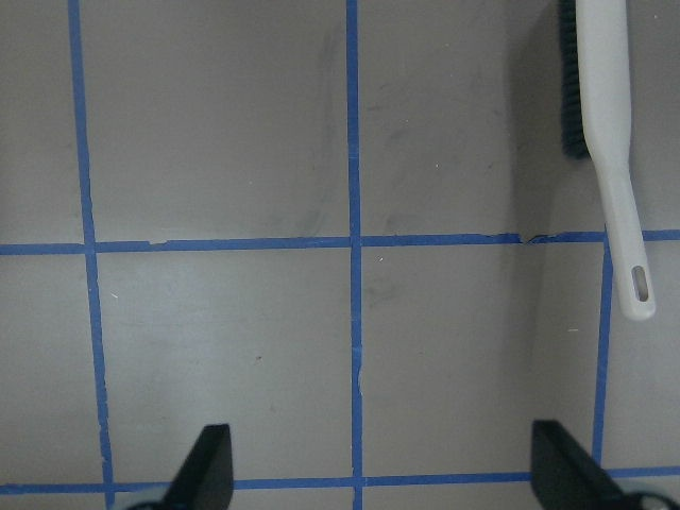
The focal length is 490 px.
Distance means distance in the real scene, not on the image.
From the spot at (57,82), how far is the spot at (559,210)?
Between the spot at (57,82) and the spot at (559,210), the distance is 46.7 centimeters.
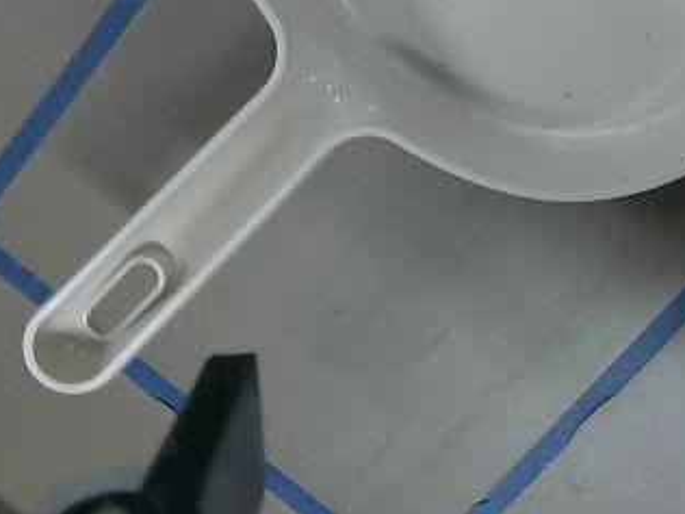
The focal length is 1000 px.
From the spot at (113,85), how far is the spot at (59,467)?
Between the spot at (113,85) and the spot at (59,467), the distance is 16.2 centimeters.
